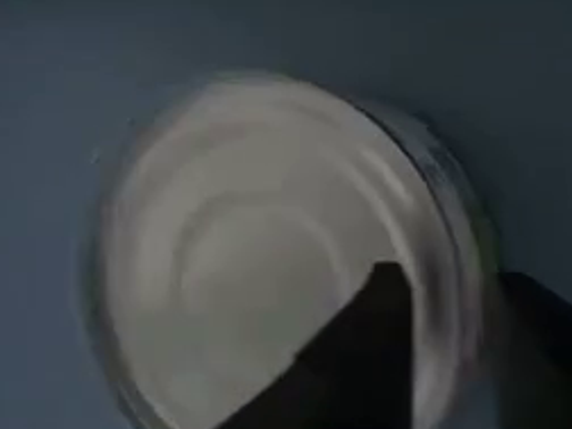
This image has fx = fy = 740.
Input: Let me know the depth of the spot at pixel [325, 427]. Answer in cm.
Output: 6.2 centimeters.
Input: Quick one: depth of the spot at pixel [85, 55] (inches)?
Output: 8.3 inches.
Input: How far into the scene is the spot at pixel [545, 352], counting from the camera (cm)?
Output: 7.6 centimeters.
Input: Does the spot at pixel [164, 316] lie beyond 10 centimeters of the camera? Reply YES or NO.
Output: YES.
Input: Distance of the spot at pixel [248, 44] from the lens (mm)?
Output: 184 millimeters.
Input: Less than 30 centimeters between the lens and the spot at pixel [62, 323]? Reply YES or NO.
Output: YES.
